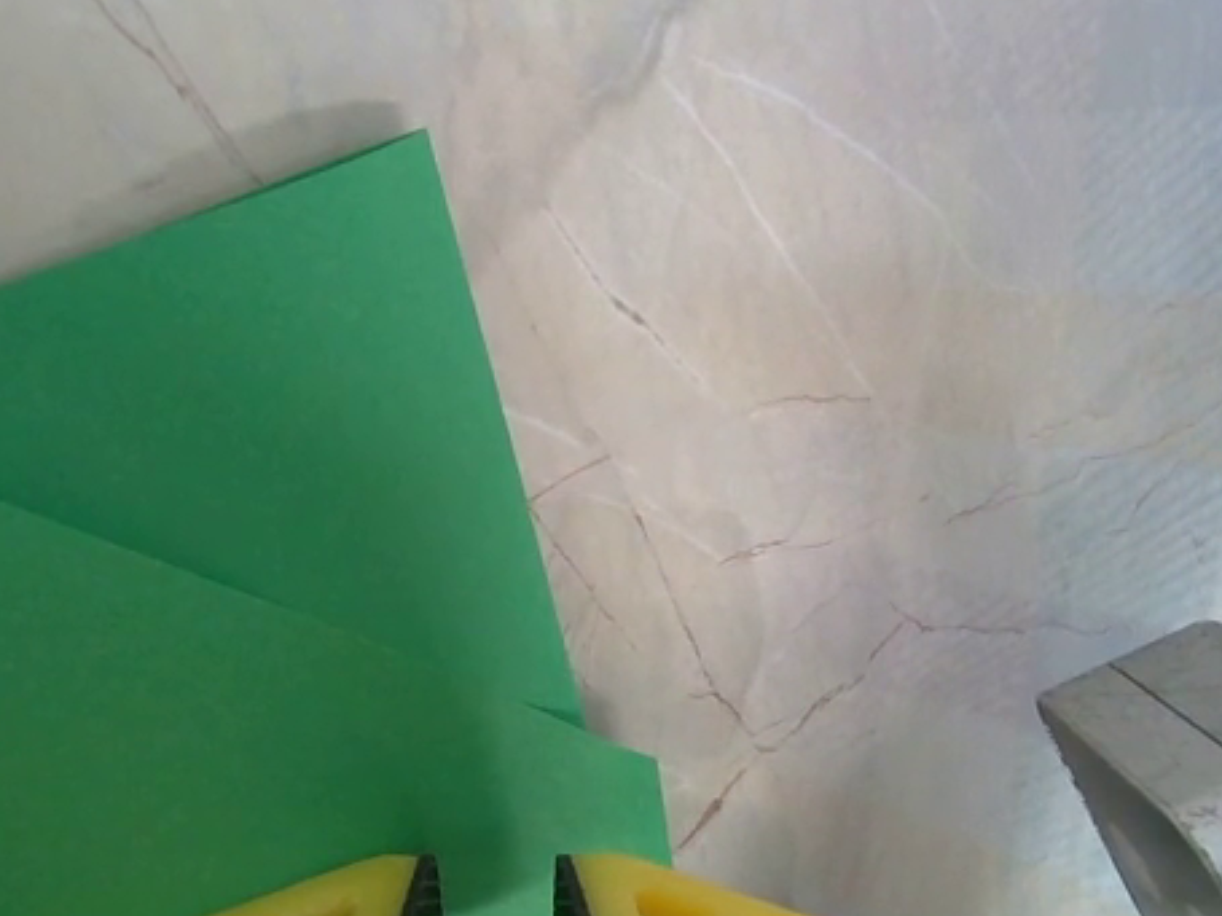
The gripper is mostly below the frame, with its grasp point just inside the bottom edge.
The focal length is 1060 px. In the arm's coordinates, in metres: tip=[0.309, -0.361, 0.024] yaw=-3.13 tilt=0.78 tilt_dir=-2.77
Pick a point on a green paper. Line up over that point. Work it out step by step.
Green paper: at (245, 396)
Going straight down, the gripper lands at: (469, 893)
Error right in the picture ≈ -0.020 m
Error up in the picture ≈ 0.046 m
Picture right, in the arm's axes = (cos(yaw), sin(yaw)) = (cos(-3.13), sin(-3.13)) = (-1.000, -0.012)
Picture up, in the arm's axes = (-sin(yaw), cos(yaw)) = (0.012, -1.000)
Move = error right × picture right + error up × picture up = -0.020 × (-1.000, -0.012) + 0.046 × (0.012, -1.000) = (0.021, -0.046) m
New position = tip + move = (0.309, -0.361) + (0.021, -0.046) = (0.330, -0.407) m
Length of the move = √(0.021² + (-0.046)²) = 0.051 m
Lined up already (within 0.02 m)? 0.051 ≥ 0.02, so no
